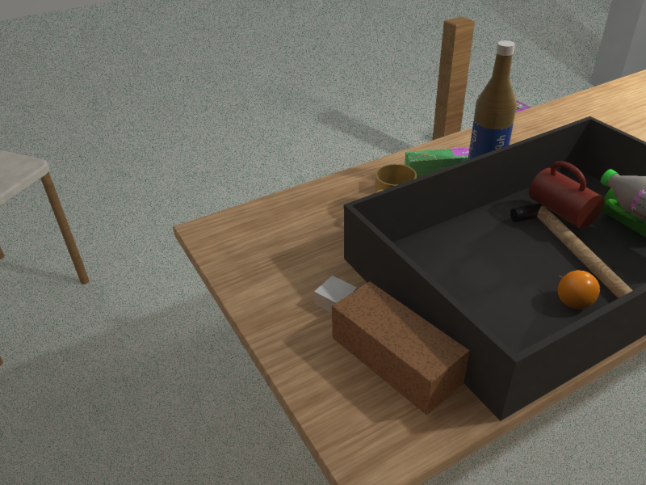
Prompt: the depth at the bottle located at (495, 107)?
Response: 1.092 meters

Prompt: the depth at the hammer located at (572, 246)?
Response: 1.034 meters

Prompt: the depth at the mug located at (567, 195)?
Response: 1.052 meters

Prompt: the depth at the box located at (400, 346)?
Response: 0.799 meters

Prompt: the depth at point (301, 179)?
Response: 2.450 meters

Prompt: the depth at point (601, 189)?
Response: 1.206 meters

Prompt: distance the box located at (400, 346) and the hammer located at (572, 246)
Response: 0.433 meters

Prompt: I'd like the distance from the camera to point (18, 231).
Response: 2.215 meters

